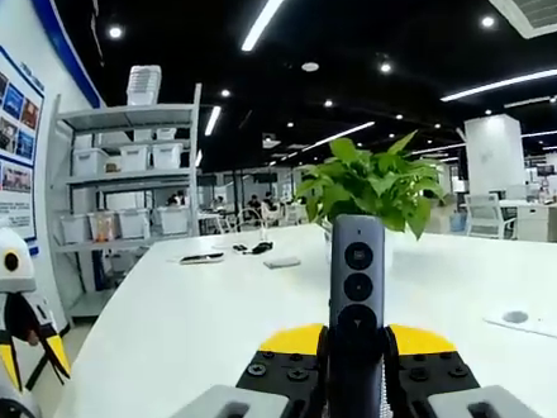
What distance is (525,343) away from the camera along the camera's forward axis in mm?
183

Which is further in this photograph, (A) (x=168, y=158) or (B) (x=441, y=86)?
(B) (x=441, y=86)

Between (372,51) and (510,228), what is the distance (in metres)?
2.747

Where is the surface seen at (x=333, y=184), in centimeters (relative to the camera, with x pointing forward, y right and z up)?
(59.8, 12.5, 5.6)

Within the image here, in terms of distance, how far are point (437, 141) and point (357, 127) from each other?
169.3cm

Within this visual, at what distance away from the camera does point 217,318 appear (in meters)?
0.438

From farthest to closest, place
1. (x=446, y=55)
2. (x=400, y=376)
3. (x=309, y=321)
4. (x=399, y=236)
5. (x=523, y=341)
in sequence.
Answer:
(x=446, y=55) > (x=399, y=236) > (x=309, y=321) > (x=523, y=341) > (x=400, y=376)

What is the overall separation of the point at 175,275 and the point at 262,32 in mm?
2444

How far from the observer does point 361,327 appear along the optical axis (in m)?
0.107

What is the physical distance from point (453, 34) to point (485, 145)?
2.705 m

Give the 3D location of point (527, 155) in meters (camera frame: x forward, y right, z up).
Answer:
(3.765, 5.195, 1.210)

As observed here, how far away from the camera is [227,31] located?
2.525 metres

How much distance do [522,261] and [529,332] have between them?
37.9 cm

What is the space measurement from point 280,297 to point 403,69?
3.807m

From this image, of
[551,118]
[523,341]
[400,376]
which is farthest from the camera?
[551,118]

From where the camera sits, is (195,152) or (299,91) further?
(299,91)

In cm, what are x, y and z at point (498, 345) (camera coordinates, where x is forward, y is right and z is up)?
(20.7, 24.9, -17.1)

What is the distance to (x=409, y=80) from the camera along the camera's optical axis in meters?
3.423

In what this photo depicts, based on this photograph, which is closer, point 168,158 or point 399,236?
point 399,236

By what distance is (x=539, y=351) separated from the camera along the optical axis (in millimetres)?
156

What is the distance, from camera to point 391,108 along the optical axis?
4.189 meters

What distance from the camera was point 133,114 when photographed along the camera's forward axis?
7.049 feet

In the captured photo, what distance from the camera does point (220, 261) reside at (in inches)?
35.38
